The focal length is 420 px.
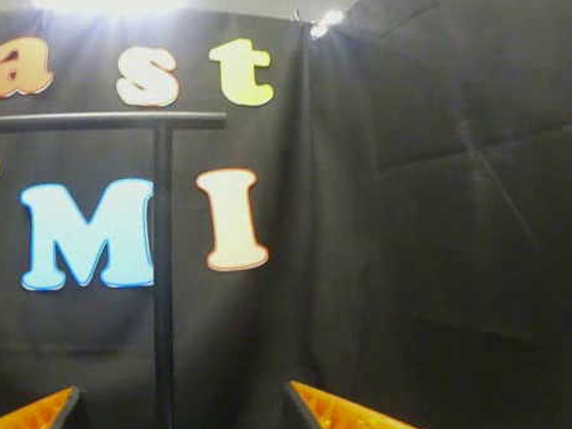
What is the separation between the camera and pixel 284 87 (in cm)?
119.7

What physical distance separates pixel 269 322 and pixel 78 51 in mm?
1027

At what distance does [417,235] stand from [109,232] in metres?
0.70

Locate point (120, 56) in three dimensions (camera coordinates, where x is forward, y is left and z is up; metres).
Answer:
(1.027, 0.456, 0.531)

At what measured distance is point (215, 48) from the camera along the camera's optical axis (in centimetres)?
114.6

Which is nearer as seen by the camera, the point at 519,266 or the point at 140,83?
the point at 519,266

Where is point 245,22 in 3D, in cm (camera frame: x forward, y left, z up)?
(121.5, 9.9, 72.5)

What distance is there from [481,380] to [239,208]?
2.413 feet

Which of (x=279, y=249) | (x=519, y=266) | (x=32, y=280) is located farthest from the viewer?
(x=279, y=249)

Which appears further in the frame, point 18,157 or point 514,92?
point 18,157

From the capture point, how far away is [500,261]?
2.049 ft

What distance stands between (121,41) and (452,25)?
2.999 feet

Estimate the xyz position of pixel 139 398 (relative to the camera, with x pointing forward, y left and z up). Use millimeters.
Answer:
(834, 323, -504)

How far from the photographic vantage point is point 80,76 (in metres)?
0.97

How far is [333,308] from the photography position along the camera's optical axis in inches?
37.78

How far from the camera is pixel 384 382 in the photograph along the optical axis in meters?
0.79

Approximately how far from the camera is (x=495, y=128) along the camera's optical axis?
65.7 cm

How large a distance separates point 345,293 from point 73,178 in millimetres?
740

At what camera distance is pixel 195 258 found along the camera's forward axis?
3.196ft

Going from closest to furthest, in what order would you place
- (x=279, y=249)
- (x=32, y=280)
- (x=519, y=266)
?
(x=519, y=266)
(x=32, y=280)
(x=279, y=249)

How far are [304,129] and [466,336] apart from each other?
0.78m

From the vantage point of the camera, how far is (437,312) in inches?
28.42

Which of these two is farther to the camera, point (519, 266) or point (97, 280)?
point (97, 280)
